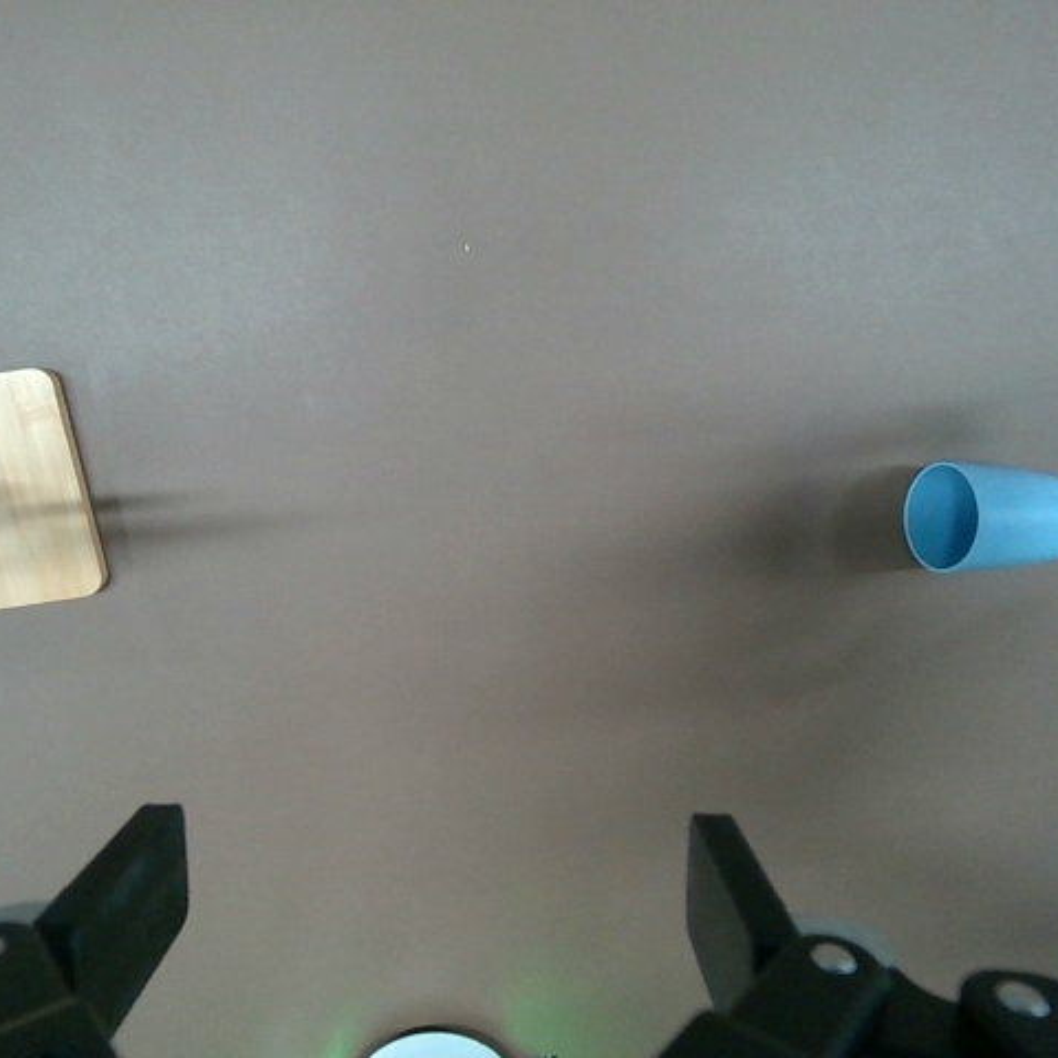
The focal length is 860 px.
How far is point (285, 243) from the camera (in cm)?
56.9
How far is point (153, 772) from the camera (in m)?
0.646
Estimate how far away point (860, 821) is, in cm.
69.3
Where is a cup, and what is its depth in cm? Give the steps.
Location: (977, 516)
Endpoints: (1001, 466), (1001, 567)
Size in pixels = 567 − 466 = 101 px
True size ≈ 7.1 cm
Depth = focal length × true size / size in pixels = 860 × 7.1 / 101 = 60.5 cm
